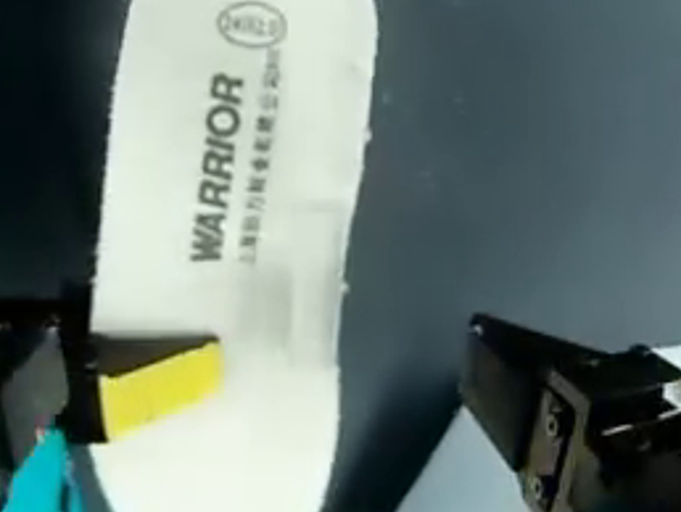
- How far into the scene is the point at (x=109, y=244), counting from the camera (cm)? Format: JSON
- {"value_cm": 13.7}
- Quick one: depth of the point at (x=352, y=339) (cm)? Format: JSON
- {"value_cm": 41.9}
- Work out how far the point at (x=27, y=384) is from the camera's viewpoint. (Unit: cm) Format: JSON
- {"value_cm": 8.6}
- how much farther is the point at (x=582, y=151) compared to the point at (x=35, y=80)
(Unit: cm) Format: JSON
- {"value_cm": 8.6}
- Checking: how far is the point at (x=35, y=373) from the point at (x=109, y=244) (cm)? Format: JSON
- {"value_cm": 5.4}
- Does the gap between the lens and the point at (x=35, y=373) exceed 6 cm? Format: JSON
- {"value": true}
